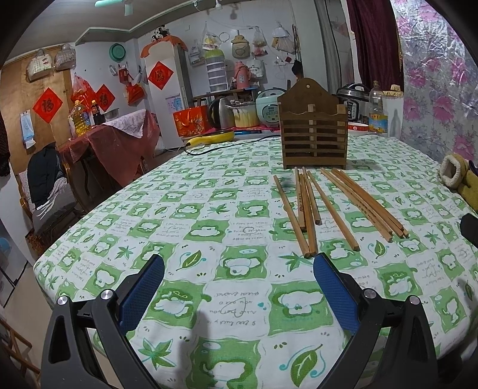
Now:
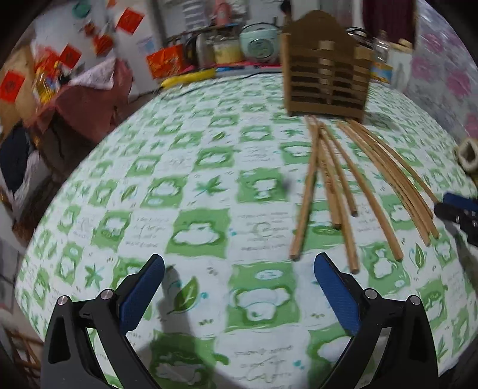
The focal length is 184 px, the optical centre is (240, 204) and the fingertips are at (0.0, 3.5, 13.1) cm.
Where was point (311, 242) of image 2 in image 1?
[281, 237]
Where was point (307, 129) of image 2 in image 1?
[295, 176]
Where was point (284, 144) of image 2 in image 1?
[275, 187]
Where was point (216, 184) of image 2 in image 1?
[222, 208]
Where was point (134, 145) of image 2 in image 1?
[166, 184]
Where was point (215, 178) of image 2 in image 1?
[222, 205]
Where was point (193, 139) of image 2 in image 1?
[210, 183]
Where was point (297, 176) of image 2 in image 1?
[279, 204]
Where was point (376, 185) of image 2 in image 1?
[343, 207]
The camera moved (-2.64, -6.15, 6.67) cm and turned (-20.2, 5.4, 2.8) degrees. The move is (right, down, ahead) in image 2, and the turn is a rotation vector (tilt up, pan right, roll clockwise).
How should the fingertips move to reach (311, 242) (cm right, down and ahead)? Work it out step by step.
Same point in image 1: (281, 237)
Lens distortion: small
Corrected for the turn = (281, 237) rotated by (20.2, -5.4, -2.8) degrees = (263, 170)
Shift in y = 170 - 242 = -72 px
Pixels from centre = 170 - 204 = -34 px
Depth = (focal length * move down - pixels from centre * move ahead) / shift = (184 * (-6.15) - (-34) * 6.67) / (-72) = (-1131.6 - (-226.78)) / (-72) = -904.82 / (-72) = 12.6 cm
Right of the camera ≈ 5.2 cm
Down from the camera ≈ 2.8 cm
Offset = (right, down, depth) - fingertips = (5.2, 2.8, 12.6) - (0.0, 3.5, 13.1) = (5.2, -0.7, -0.5) cm
Between the fingers? no
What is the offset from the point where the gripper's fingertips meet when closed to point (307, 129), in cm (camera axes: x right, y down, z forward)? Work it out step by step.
Same point in image 1: (295, 176)
Lens distortion: too large to triangulate
Depth by eye ≈ 22.8 cm
Right of the camera ≈ 9.3 cm
Down from the camera ≈ -10.3 cm
Offset = (right, down, depth) - fingertips = (9.3, -10.3, 22.8) - (0.0, 3.5, 13.1) = (9.3, -13.8, 9.7) cm
Between the fingers? no
